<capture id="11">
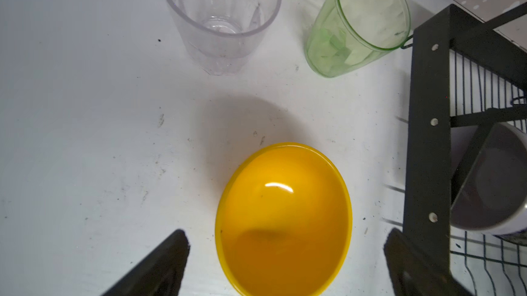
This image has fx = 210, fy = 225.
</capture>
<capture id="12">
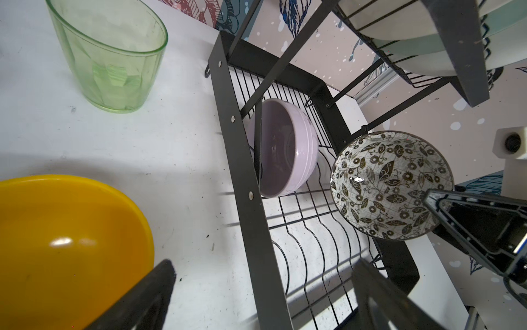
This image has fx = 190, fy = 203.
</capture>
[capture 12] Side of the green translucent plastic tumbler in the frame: left.
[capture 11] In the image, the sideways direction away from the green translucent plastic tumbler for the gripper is left.
